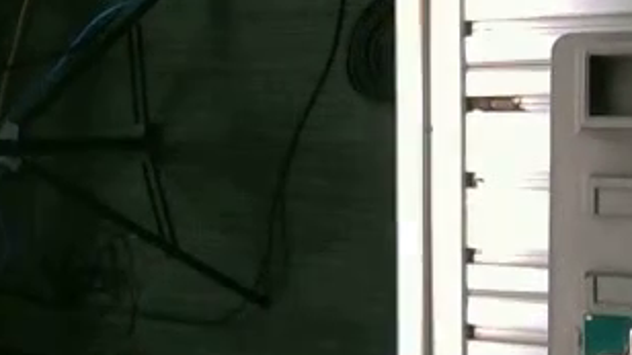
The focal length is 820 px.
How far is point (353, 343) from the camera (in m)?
1.279
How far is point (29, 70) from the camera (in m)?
1.513
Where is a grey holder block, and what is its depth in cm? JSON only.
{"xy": [602, 64], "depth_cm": 31.4}
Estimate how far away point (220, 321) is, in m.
1.355
